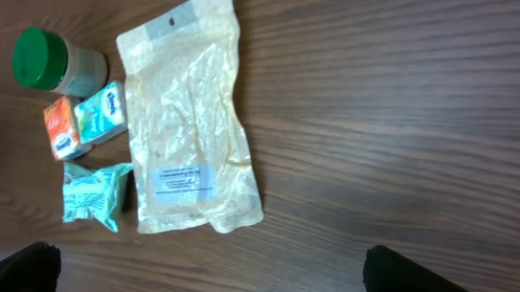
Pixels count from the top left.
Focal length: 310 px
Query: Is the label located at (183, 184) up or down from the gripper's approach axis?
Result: down
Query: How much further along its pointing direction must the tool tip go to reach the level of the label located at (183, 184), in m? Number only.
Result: 0.183
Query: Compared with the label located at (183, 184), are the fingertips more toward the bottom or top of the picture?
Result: bottom
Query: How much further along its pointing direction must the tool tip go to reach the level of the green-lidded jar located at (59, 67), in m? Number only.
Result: 0.266
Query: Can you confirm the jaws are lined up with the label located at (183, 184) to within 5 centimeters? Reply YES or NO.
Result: NO
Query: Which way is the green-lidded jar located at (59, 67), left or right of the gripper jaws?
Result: left
